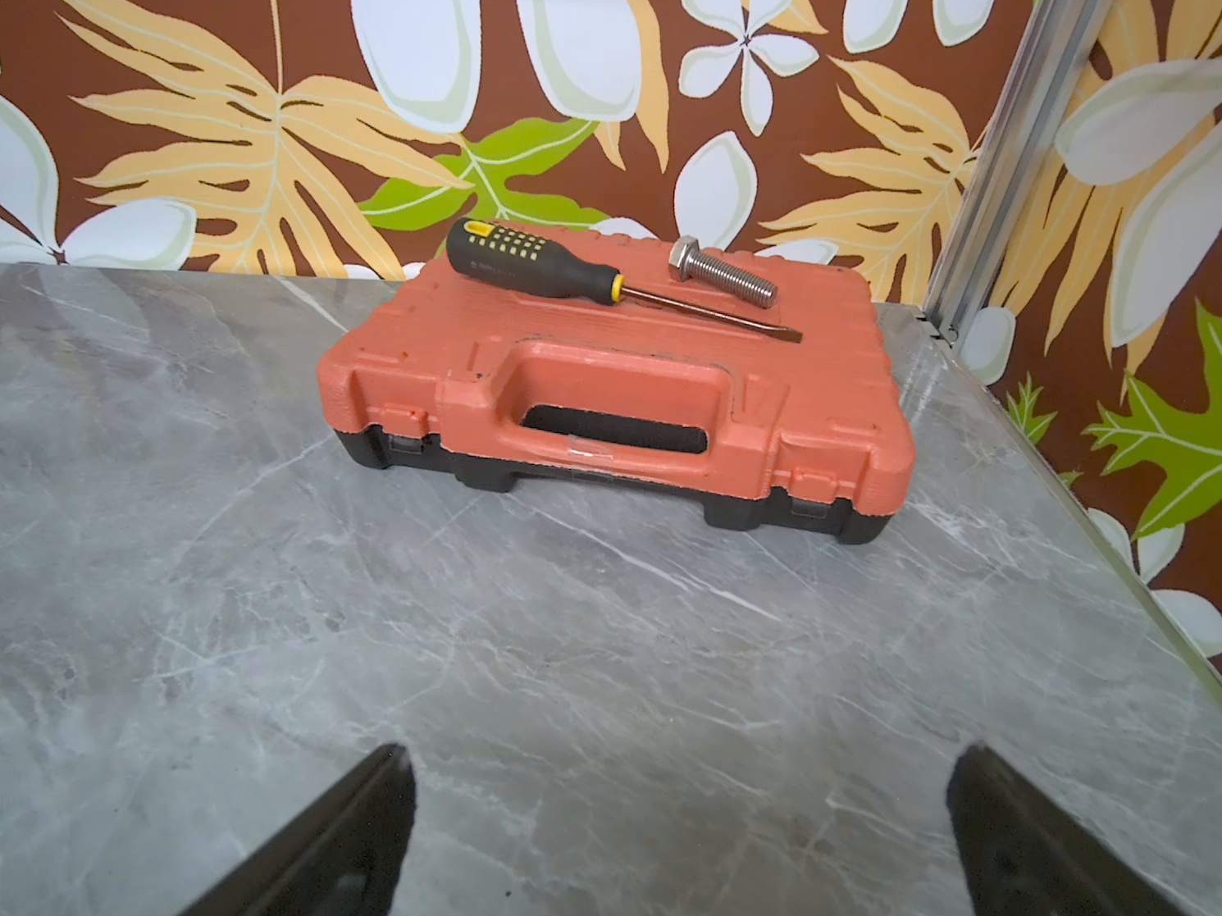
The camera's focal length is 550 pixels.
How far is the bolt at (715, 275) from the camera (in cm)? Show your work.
Actual span ≈ 6.5 cm
Edge pixels: (672, 250), (770, 307)
Apparent span = sqrt((770 - 672)^2 + (307 - 250)^2) = 113 px
Depth = focal length * actual span / apparent span = 550 * 6.5 / 113 = 31.6 cm
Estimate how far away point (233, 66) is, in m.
0.37
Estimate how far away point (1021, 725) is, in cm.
21.0
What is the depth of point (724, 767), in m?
0.19
